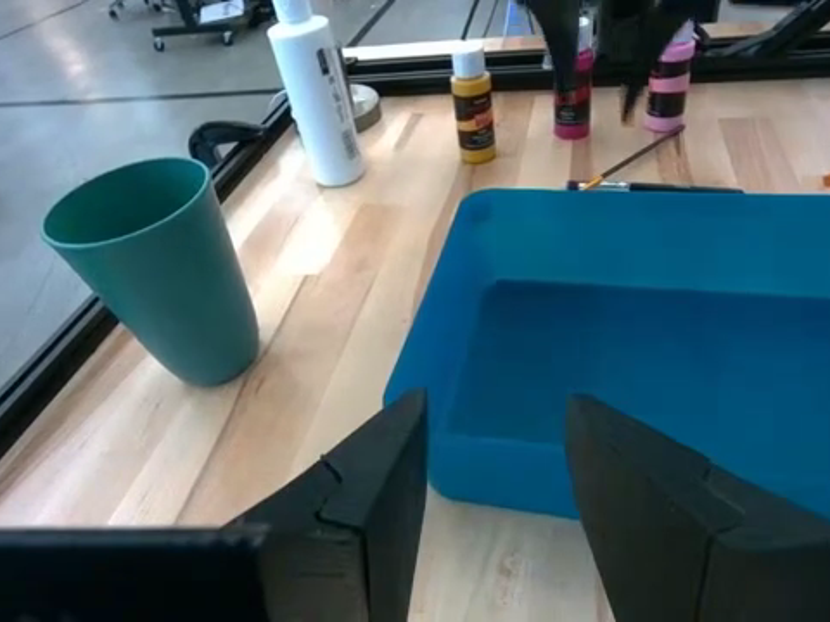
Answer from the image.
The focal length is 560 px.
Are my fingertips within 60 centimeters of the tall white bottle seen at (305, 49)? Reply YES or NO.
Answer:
YES
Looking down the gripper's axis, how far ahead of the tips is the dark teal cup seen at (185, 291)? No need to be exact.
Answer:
19 centimeters
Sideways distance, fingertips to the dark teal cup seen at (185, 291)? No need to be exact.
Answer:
Left: 15 centimeters
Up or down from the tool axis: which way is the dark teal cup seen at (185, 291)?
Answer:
Down
